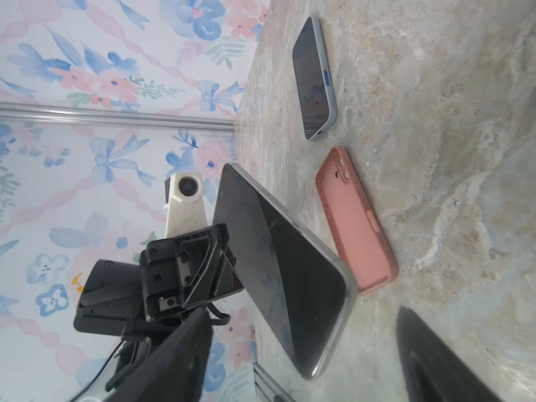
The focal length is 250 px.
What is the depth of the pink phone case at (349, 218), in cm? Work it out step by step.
Physical span ≈ 15.3 cm
Edge pixels: (324, 161), (380, 286)
Span in pixels = √((380 − 324)² + (286 − 161)²) = 137 px
Depth = focal length × physical span ÷ span in pixels = 250 × 15.3 ÷ 137 = 27.9 cm
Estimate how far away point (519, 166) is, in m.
0.141
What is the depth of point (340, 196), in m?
0.303
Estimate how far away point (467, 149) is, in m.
0.167
